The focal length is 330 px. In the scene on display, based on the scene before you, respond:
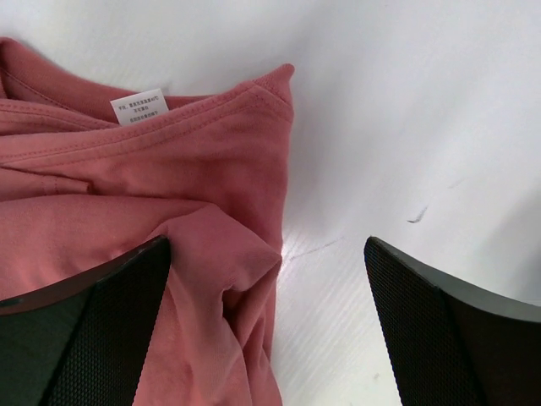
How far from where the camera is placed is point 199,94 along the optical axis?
0.175m

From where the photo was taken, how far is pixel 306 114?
185 mm

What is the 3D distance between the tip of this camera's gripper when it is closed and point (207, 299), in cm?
3.5

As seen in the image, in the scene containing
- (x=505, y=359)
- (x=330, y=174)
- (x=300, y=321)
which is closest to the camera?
(x=505, y=359)

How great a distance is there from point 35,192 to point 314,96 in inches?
5.81

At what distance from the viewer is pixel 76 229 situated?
0.148 metres

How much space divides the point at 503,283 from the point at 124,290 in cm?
24.5

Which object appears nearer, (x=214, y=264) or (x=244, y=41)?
(x=214, y=264)

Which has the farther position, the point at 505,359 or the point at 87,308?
the point at 87,308

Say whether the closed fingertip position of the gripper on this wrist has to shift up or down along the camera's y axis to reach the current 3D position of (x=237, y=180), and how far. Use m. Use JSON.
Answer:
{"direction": "up", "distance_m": 0.029}

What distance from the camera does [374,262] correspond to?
0.459ft

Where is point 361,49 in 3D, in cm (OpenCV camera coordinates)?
(4.9, -8.4, 18.0)

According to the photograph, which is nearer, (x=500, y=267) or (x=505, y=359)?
(x=505, y=359)

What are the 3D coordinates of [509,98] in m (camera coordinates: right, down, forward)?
(0.143, -0.063, 0.198)

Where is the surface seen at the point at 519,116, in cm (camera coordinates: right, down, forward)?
(15.2, -5.3, 20.1)

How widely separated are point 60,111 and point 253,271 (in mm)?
118

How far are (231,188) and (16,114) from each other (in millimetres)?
104

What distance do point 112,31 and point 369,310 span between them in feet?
0.727

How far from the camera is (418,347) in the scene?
0.320ft

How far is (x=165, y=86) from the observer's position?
17.2 centimetres

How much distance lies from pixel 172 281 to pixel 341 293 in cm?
11.4

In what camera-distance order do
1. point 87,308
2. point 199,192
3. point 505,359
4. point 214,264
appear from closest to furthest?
point 505,359, point 87,308, point 214,264, point 199,192

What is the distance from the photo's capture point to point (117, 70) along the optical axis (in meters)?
0.168

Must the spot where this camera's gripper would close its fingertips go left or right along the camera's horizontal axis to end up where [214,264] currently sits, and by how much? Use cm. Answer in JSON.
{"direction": "left", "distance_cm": 2.1}

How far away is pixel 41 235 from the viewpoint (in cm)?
14.7

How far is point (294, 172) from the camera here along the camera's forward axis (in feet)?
0.630

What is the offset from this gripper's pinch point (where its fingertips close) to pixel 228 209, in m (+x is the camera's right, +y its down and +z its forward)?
(-0.019, -0.015, 0.018)
